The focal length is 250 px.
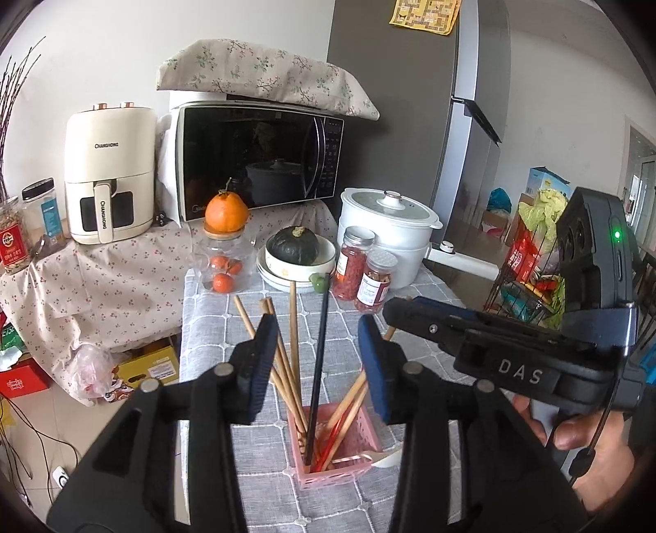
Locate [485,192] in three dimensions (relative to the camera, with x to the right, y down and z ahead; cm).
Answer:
(86.7, -34.0, 105.5)

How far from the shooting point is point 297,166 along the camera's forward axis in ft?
2.034

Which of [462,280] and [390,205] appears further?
[462,280]

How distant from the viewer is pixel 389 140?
742 mm

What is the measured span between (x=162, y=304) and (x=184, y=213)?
245 millimetres

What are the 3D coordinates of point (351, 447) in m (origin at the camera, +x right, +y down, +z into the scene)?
(0.037, 0.202, 0.212)

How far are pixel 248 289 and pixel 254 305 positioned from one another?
0.172 feet

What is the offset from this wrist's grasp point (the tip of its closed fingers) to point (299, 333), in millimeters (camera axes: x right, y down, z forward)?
(-30, 95, 292)

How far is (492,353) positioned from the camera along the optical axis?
0.076m

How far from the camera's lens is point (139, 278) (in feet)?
1.560

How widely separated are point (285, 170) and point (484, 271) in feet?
1.814

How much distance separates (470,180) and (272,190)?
0.653 metres

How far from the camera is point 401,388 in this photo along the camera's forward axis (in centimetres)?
7.4

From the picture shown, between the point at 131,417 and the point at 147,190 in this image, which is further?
the point at 147,190

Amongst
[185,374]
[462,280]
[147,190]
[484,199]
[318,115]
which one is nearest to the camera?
[185,374]

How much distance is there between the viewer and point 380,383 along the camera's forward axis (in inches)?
3.03

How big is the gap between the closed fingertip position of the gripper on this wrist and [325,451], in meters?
0.164

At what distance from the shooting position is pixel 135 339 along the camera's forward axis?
453 millimetres

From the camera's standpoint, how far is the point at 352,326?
1.480 ft

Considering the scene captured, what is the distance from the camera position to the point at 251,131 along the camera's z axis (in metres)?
0.487

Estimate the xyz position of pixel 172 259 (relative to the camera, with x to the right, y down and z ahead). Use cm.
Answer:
(-34.2, 0.3, 52.9)

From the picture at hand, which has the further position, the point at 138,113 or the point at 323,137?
the point at 323,137

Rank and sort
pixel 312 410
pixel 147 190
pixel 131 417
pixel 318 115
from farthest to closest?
pixel 318 115
pixel 147 190
pixel 312 410
pixel 131 417

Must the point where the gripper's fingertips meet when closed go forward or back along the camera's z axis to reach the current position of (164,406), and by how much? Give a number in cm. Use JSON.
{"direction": "back", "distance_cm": 7.0}

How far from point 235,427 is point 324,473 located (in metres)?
0.153

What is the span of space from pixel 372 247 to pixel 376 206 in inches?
3.99

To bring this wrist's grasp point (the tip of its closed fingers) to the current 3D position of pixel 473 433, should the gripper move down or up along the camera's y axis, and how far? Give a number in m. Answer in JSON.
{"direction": "down", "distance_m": 0.019}
